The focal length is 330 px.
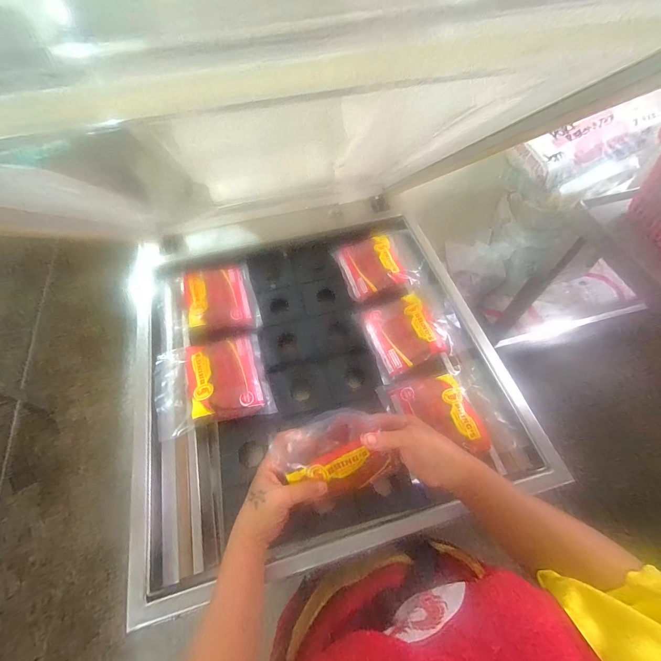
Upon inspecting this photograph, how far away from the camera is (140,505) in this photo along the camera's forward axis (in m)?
0.436

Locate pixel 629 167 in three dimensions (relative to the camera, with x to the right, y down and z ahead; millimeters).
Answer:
(911, -497, 996)

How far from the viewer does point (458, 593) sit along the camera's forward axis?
25.7cm

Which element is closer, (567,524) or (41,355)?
(567,524)

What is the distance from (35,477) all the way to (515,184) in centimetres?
207.0

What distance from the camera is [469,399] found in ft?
1.700

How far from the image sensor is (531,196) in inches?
43.56

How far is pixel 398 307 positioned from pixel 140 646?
1276mm

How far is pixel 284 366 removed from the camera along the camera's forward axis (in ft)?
1.877

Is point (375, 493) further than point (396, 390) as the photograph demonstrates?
No

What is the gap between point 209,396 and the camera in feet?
1.637

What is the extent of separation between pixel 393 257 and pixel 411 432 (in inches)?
14.36

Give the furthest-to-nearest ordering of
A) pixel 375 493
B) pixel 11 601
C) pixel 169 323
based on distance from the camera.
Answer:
pixel 11 601 → pixel 169 323 → pixel 375 493

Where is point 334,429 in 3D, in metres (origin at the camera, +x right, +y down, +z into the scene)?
(0.005, 0.122, 0.403)

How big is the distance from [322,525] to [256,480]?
145 mm

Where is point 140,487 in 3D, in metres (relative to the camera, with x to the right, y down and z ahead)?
(-0.260, 0.215, 0.447)

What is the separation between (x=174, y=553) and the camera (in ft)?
1.391

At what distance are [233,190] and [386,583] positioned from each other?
668 millimetres

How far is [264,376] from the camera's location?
1.815 ft

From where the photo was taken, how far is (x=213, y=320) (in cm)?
57.4

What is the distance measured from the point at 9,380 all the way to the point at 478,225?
6.602 feet

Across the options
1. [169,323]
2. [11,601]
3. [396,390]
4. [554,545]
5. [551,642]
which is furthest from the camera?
[11,601]

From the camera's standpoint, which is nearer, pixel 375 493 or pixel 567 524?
pixel 567 524
